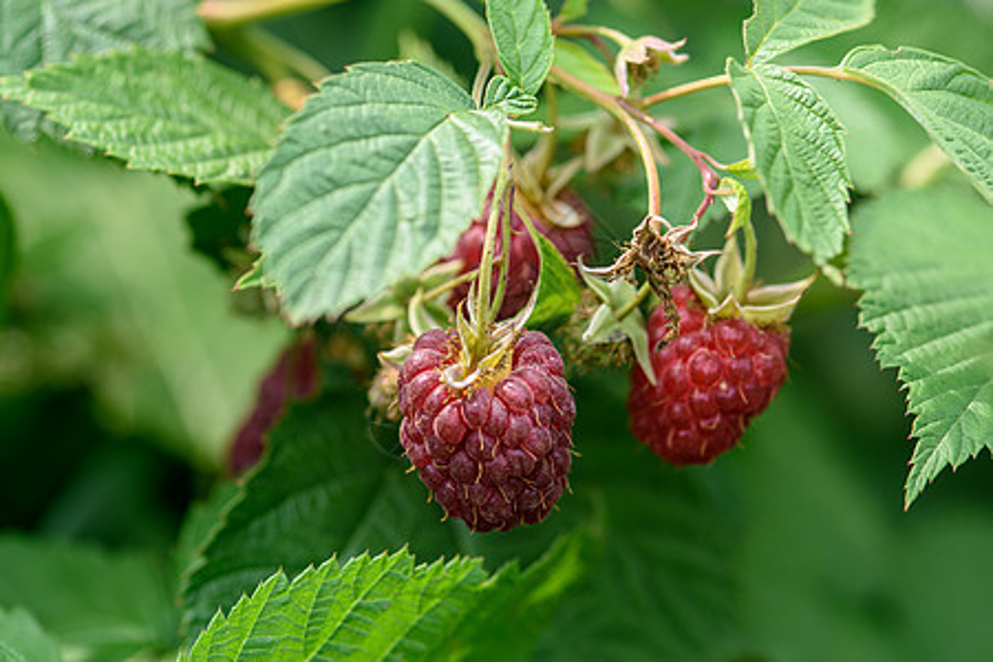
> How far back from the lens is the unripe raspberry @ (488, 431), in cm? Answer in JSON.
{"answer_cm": 17.4}
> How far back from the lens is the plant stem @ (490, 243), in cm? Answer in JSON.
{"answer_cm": 17.2}
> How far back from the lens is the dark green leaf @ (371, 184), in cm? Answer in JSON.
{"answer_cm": 16.0}
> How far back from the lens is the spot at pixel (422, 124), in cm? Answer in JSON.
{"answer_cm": 16.6}
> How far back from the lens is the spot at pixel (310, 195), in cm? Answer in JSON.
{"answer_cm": 15.8}
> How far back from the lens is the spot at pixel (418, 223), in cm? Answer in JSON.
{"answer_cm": 15.8}
